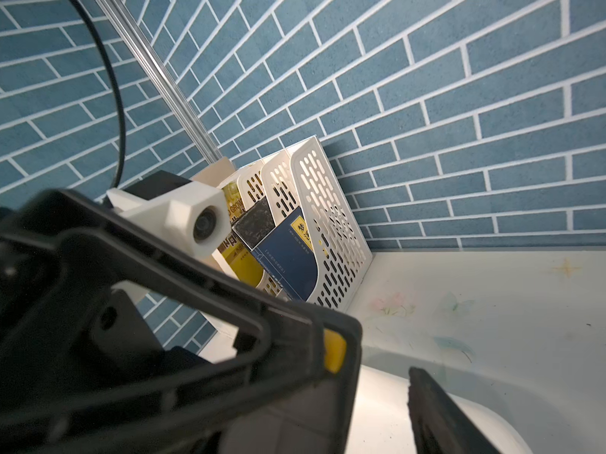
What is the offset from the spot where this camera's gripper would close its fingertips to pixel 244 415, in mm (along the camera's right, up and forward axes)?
(-19, 18, -42)

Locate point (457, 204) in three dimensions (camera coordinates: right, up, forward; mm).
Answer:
(279, 37, 441)

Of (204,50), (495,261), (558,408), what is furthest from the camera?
(204,50)

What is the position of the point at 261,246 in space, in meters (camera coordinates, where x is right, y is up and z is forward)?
(-0.067, -0.030, 0.424)

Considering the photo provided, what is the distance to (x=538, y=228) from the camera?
38.1 centimetres

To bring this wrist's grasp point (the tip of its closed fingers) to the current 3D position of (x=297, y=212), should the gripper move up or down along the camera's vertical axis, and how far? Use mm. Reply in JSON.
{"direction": "up", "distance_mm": 78}

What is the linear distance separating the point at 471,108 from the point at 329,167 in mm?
230

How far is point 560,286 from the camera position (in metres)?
0.32

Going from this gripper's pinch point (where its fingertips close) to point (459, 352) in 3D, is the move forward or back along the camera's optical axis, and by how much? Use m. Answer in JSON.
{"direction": "forward", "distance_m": 0.225}

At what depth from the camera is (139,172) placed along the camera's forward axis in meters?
0.65

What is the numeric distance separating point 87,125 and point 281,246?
51.1 centimetres

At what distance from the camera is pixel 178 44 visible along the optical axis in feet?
2.02

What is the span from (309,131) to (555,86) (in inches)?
14.79

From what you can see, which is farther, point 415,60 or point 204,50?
point 204,50

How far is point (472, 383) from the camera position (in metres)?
0.28

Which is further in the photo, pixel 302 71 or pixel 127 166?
pixel 127 166

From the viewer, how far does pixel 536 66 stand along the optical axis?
291 millimetres

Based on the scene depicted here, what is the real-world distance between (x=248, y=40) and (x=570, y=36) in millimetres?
474

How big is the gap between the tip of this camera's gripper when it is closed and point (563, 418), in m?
0.30

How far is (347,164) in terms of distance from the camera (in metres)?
0.52

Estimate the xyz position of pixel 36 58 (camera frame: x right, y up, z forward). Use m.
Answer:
(-0.514, 0.304, 0.543)

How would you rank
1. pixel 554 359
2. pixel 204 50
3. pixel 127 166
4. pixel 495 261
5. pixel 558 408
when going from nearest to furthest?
pixel 558 408 < pixel 554 359 < pixel 495 261 < pixel 204 50 < pixel 127 166

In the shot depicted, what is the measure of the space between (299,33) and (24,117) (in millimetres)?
537

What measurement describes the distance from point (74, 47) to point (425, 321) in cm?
85.1

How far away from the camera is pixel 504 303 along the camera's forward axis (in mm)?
337

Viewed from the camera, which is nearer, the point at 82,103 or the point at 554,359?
the point at 554,359

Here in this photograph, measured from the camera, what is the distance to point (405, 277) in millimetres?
472
